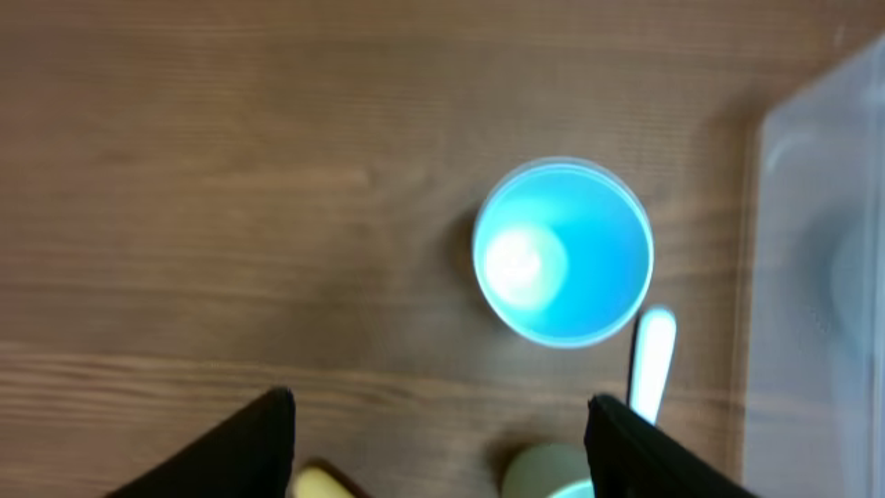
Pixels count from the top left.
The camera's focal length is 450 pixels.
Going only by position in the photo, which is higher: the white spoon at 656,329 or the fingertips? In the photo, the white spoon at 656,329 appears higher than the fingertips.
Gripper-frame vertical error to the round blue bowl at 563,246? The gripper should go 42 millimetres down.
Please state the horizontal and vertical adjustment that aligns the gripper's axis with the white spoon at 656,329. Move 125 millimetres right and 86 millimetres down.
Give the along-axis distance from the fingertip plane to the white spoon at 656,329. 146 millimetres along the approach axis.
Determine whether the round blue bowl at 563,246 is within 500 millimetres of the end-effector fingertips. Yep.
